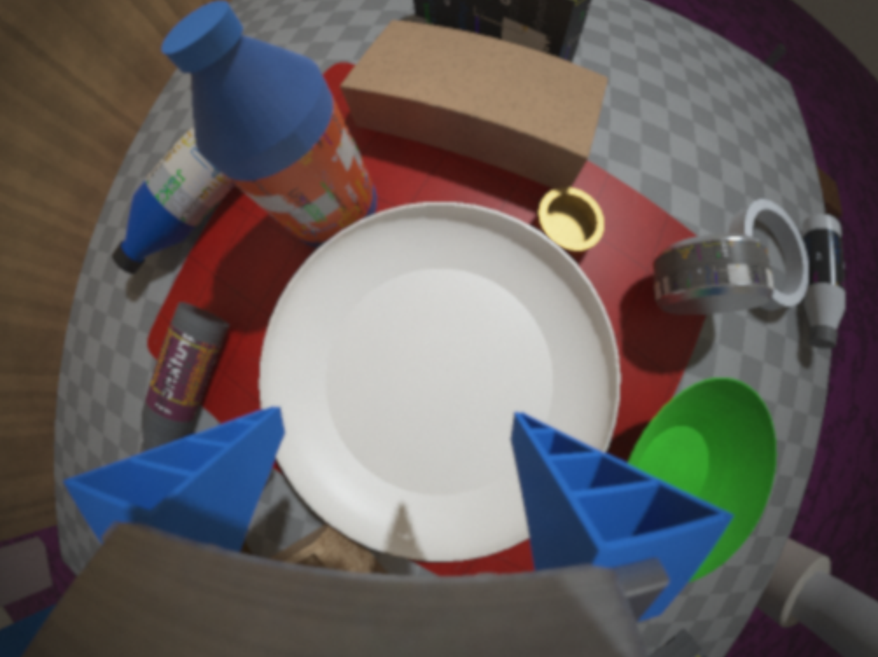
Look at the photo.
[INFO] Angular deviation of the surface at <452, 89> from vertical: 90 degrees
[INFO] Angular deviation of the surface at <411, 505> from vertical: 67 degrees
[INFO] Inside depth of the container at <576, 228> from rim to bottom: 18 millimeters
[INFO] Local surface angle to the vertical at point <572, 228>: 90 degrees
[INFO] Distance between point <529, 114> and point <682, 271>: 134 millimeters
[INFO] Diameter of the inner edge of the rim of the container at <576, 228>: 36 millimeters
